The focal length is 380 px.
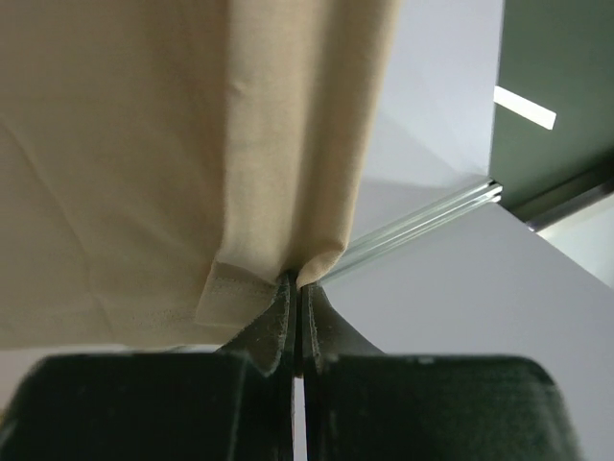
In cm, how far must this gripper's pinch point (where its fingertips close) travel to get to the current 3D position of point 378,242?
44.0

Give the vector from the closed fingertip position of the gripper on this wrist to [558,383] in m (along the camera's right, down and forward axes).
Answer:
(0.275, 0.143, 0.250)

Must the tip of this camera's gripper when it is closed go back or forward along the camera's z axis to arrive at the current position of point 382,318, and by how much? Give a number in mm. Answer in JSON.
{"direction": "forward", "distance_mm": 354}

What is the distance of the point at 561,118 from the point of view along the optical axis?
790 millimetres

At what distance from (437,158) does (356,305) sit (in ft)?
0.801

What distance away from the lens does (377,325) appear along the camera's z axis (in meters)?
0.498

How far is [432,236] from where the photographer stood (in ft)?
1.907

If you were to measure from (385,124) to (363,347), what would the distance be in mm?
439

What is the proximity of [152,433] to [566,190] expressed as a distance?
44.35 inches

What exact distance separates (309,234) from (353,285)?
44.7 cm

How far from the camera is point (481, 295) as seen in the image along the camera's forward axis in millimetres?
494

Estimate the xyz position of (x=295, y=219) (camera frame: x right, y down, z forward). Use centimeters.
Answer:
(-0.3, -0.4, 11.7)

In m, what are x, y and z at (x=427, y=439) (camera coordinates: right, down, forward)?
(0.010, 0.016, 0.029)

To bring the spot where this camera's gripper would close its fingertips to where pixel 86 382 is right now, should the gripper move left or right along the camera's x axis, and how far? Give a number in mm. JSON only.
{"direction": "left", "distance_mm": 17}

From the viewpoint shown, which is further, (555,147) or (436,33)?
(555,147)

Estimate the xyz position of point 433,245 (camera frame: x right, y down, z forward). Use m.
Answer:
(0.194, 0.021, 0.570)

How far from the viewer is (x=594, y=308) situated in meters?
0.445

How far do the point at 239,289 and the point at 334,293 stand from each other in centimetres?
44.1

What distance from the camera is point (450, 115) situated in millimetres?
507

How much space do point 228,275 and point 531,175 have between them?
0.945 metres

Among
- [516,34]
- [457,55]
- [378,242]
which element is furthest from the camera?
[516,34]

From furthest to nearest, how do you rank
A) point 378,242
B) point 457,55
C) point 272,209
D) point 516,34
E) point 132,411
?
point 516,34, point 378,242, point 457,55, point 272,209, point 132,411

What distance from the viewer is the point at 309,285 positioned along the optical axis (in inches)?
5.15

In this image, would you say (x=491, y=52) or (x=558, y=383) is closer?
(x=558, y=383)

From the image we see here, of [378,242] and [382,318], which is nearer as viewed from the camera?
[382,318]

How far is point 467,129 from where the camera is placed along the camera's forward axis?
0.532 metres

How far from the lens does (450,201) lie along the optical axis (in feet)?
1.952
